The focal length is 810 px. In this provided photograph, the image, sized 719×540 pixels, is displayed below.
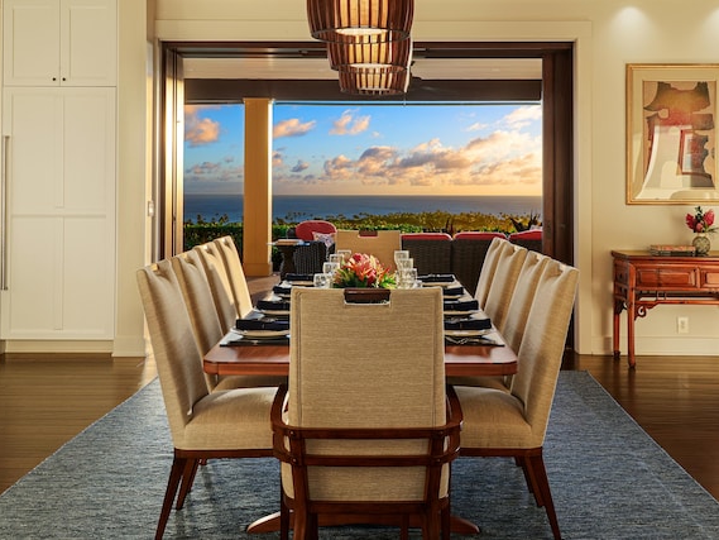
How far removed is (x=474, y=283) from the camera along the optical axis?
25.0 ft

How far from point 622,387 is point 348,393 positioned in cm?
358

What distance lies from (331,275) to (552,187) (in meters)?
3.53

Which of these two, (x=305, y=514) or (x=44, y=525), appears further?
(x=44, y=525)

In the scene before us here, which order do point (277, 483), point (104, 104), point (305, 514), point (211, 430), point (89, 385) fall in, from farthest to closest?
point (104, 104) → point (89, 385) → point (277, 483) → point (211, 430) → point (305, 514)

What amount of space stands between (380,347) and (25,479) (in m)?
2.04

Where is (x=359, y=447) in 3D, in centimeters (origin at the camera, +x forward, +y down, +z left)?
(223, 48, 0)

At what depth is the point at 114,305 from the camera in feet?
20.8

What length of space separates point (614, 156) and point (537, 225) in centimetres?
794

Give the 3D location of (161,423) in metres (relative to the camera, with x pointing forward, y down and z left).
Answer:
(4.35, 0.82, 1.06)

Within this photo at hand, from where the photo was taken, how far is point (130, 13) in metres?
6.26

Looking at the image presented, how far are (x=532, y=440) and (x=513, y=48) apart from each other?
15.2ft

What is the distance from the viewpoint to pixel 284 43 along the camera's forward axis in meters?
6.64

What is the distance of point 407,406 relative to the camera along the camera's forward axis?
2182 millimetres

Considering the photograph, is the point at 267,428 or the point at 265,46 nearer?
the point at 267,428

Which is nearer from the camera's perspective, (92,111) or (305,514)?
(305,514)

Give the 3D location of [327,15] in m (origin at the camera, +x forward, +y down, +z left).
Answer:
(3.13, -0.98, 0.12)

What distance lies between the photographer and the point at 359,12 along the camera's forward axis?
10.2 ft

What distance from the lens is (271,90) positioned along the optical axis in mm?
11772

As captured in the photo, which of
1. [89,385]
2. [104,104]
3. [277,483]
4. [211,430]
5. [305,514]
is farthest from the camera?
[104,104]

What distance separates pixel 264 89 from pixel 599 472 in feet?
30.3

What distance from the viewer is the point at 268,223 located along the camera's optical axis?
13.2 meters

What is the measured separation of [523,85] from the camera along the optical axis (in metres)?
11.5
